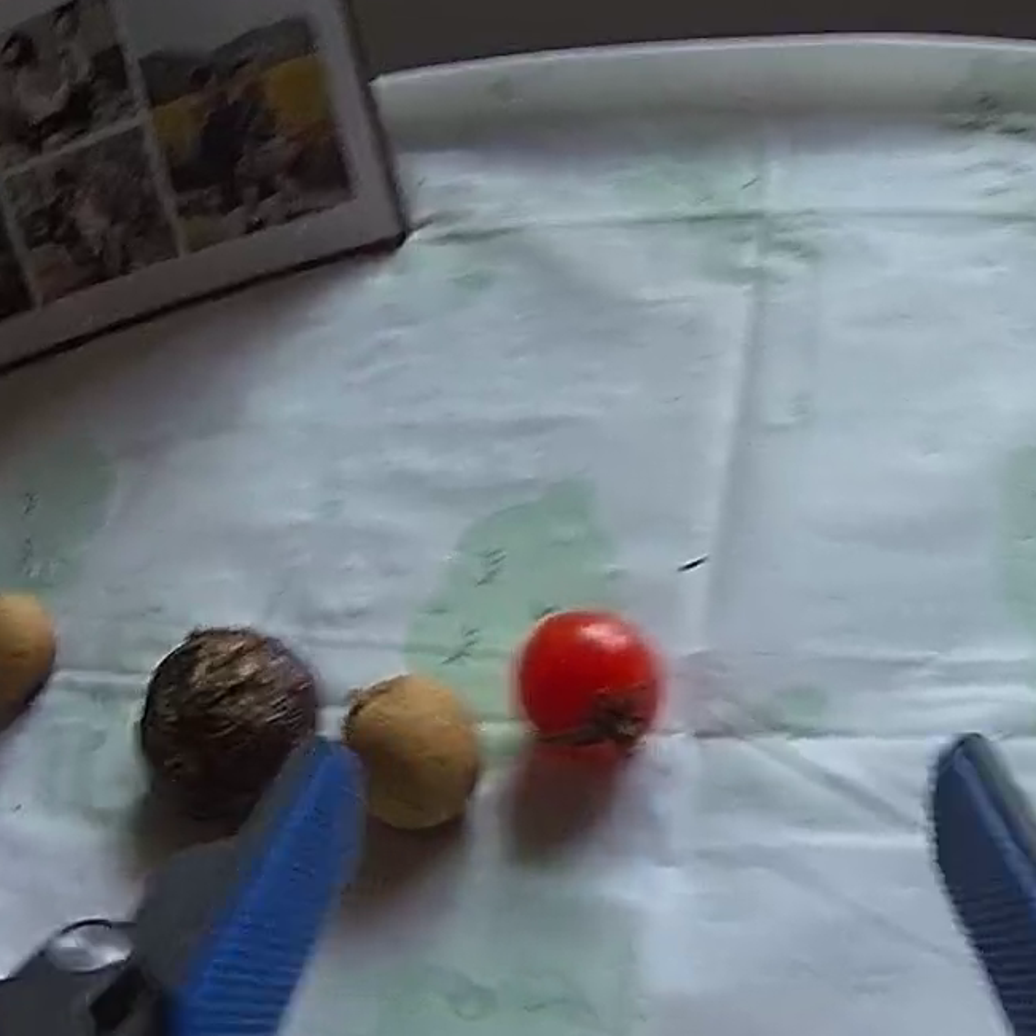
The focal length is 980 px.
If you covered the left half of this photo with your hand, would most of the dark brown wrinkled fruit at [226, 721] still be visible?
Answer: no
If an object at the centre and the dark brown wrinkled fruit at [226, 721] were listed from left to right, would the dark brown wrinkled fruit at [226, 721] be listed after or before the centre object?
Answer: before
If a card slides sideways across the lens and the tan round fruit at [8, 642] is still visible after the red tomato at [588, 675] is hidden, which side did the card come from, right or left?
Answer: right
Panning which way, left or right, would be a mistake if you want the tan round fruit at [8, 642] centred in the shot?
Answer: right
